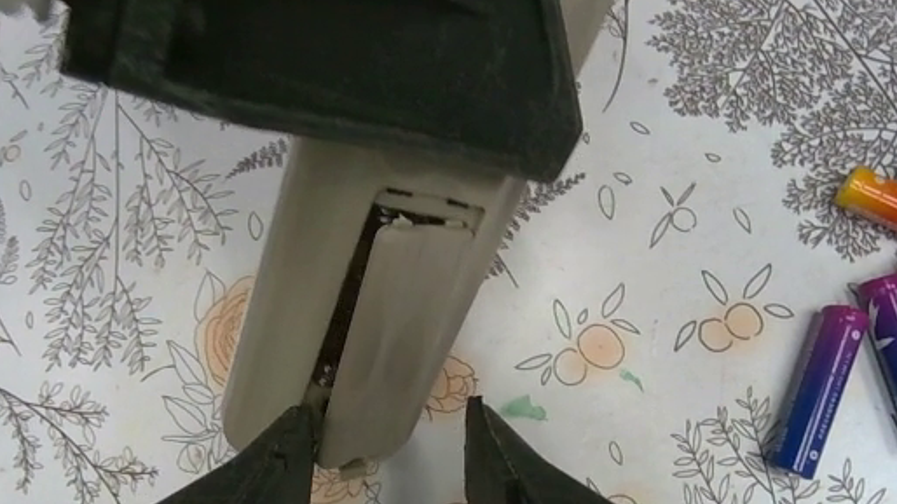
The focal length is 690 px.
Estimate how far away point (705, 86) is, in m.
0.191
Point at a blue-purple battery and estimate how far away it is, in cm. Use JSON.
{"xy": [838, 326], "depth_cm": 16.4}
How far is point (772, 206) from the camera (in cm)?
18.1
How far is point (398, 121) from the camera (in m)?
0.104
